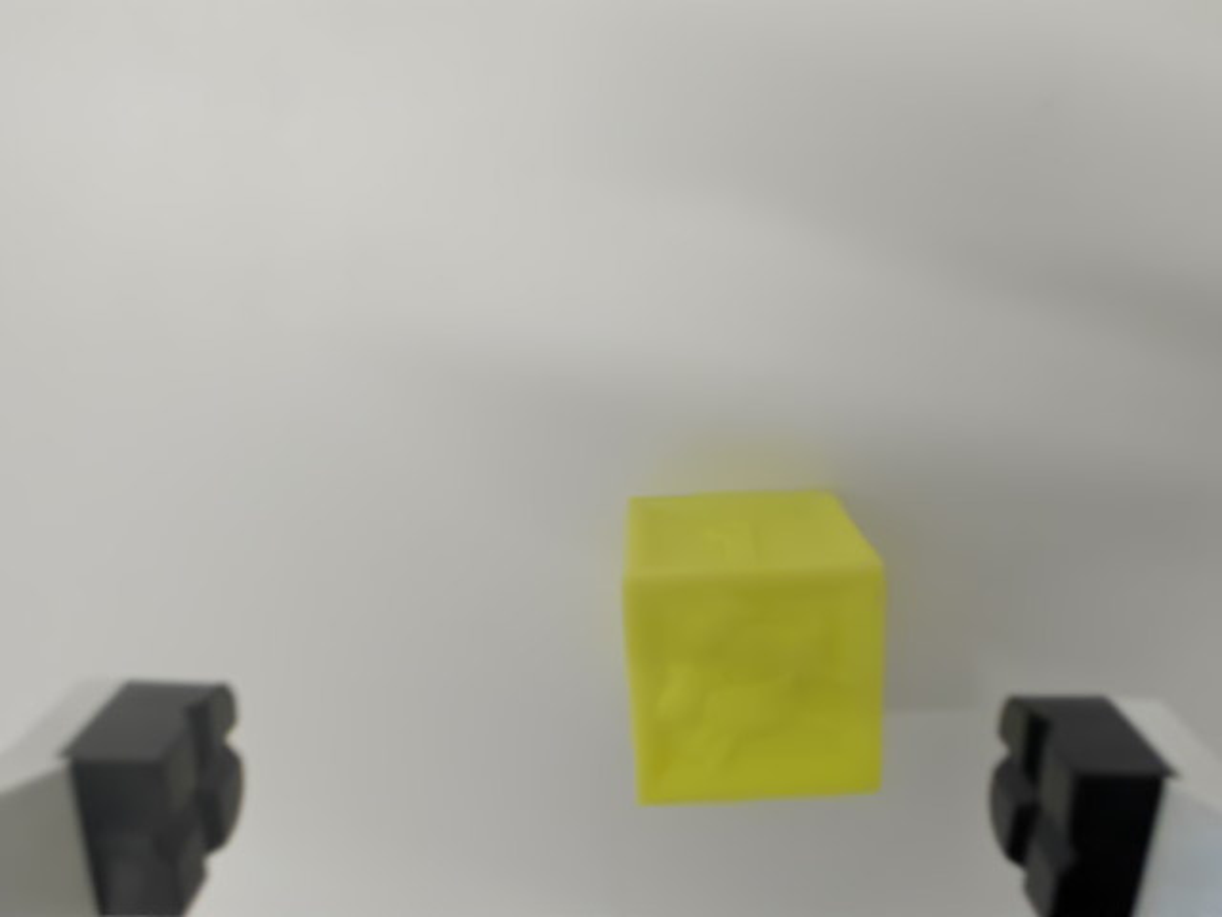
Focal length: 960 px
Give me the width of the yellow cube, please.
roughly 2.1 inches
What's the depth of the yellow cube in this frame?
Roughly 7.8 inches.
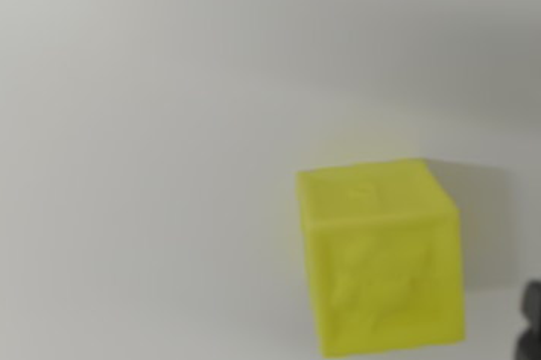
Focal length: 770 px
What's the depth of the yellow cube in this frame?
Roughly 10.7 inches.
